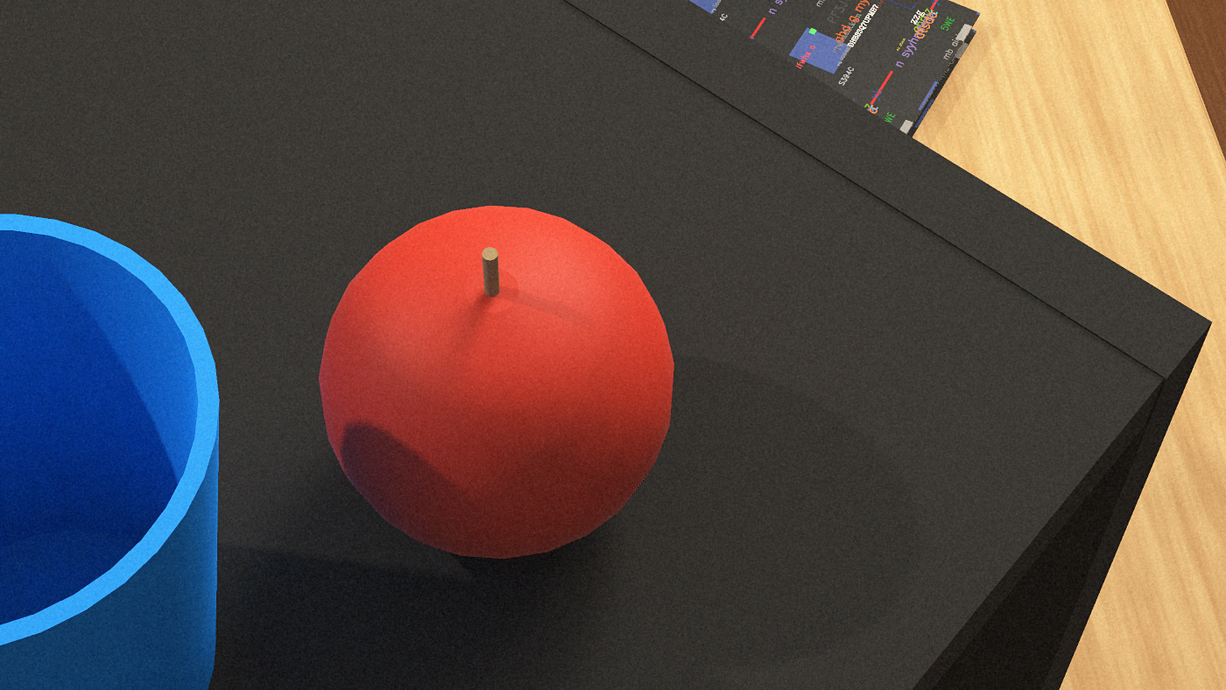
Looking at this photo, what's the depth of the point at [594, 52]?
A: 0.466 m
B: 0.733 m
A
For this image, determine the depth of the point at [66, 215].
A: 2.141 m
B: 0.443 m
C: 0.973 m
B
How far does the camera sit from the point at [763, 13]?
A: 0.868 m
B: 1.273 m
A
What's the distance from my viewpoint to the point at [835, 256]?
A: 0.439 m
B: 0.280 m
A
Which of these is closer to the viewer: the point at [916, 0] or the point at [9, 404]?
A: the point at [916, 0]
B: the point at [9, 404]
B
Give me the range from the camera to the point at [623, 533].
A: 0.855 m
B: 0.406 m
B
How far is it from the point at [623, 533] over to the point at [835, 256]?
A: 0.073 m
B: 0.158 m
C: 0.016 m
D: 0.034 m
A
